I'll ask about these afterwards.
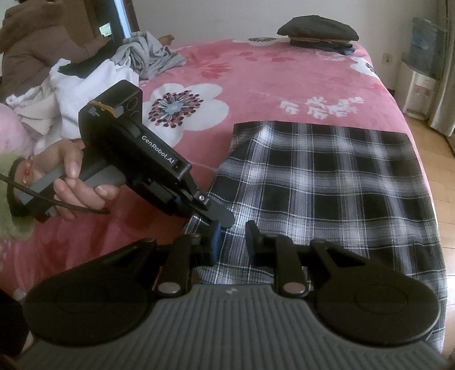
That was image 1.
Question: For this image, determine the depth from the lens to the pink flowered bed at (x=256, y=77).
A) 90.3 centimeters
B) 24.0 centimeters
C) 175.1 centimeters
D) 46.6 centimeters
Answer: D

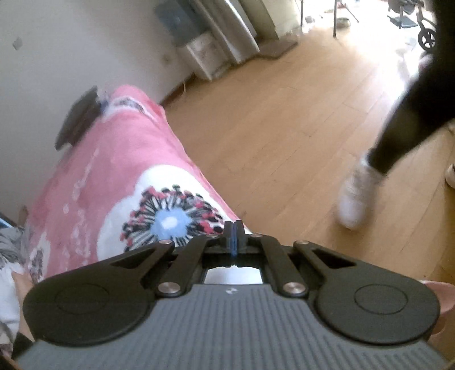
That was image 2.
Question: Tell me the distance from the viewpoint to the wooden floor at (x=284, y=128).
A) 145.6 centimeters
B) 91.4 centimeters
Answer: B

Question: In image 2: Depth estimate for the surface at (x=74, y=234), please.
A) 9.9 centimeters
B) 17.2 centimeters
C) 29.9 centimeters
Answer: C

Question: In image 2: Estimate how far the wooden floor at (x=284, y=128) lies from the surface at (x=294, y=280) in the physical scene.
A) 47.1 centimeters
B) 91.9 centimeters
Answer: B

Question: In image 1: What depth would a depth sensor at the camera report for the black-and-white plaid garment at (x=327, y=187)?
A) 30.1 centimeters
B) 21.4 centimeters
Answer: B

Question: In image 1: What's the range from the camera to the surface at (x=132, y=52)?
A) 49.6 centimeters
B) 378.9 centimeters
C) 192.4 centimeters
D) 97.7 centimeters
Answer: A

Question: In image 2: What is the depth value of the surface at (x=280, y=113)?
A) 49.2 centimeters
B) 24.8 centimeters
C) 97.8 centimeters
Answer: C

